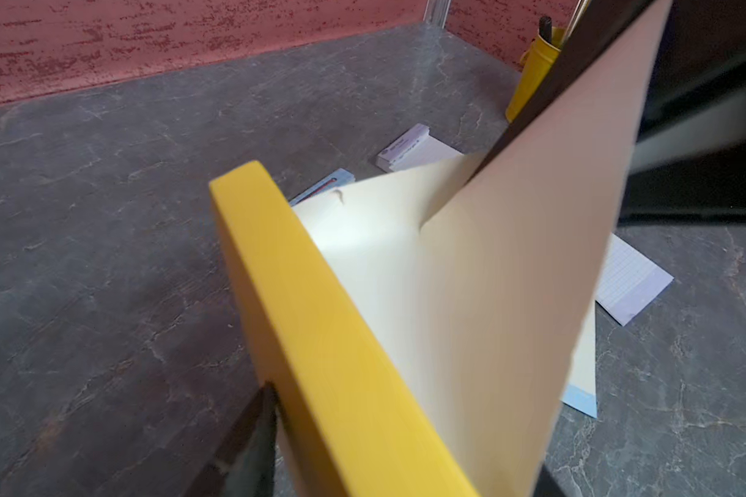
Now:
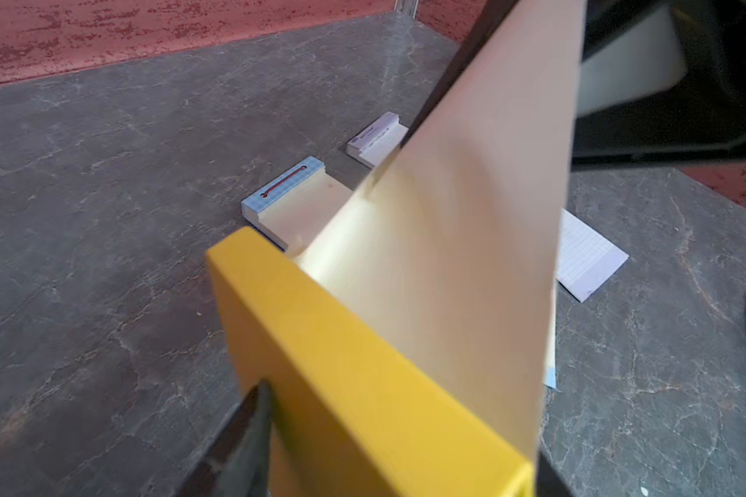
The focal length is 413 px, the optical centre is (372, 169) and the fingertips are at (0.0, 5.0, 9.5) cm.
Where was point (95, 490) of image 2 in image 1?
out of view
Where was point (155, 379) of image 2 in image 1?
[186, 392]
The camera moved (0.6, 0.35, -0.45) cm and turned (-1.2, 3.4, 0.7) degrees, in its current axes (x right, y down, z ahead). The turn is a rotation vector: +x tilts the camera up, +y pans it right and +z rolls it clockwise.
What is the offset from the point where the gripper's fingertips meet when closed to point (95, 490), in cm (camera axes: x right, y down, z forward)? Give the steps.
In image 1: out of view, so can't triangulate
Estimated depth ≈ 21.5 cm
Right of the camera ≈ -14.5 cm
Down from the camera ≈ 15.7 cm
From the fingertips = (right, down, depth) - fingertips = (-14.5, 15.7, 21.5) - (0.0, 5.0, 9.5) = (-14.5, 10.7, 12.0) cm
Would the fingertips close on that exact spot? no
